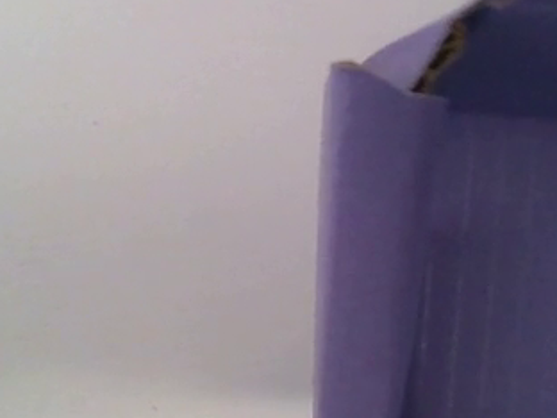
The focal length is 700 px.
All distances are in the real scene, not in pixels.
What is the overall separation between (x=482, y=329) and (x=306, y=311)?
0.092 meters

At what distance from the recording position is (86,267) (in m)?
0.214

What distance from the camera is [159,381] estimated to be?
20.3cm

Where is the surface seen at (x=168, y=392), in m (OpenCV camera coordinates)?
(-0.031, 0.053, 0.202)

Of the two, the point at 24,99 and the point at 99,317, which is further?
the point at 24,99

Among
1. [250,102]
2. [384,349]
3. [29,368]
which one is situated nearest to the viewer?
[384,349]

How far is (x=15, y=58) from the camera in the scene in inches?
9.32

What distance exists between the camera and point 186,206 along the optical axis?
219mm

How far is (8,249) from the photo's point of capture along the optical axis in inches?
8.54

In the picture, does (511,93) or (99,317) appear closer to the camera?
(511,93)

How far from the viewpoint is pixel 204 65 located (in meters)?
0.234

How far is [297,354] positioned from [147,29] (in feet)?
0.389

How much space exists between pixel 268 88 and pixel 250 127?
15 millimetres

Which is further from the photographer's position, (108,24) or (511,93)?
(108,24)

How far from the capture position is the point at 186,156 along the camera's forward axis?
224mm

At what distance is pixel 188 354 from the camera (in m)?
0.205

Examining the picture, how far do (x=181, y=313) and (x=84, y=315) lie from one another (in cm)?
2.8

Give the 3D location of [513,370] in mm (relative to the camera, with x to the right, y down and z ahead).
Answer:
(42, 29, 120)

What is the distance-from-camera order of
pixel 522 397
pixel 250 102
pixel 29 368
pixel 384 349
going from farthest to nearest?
1. pixel 250 102
2. pixel 29 368
3. pixel 522 397
4. pixel 384 349

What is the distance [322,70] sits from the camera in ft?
0.759

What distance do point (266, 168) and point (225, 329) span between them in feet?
0.170

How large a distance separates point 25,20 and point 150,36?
42 mm

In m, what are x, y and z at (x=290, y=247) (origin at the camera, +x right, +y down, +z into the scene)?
(0.004, 0.012, 0.214)
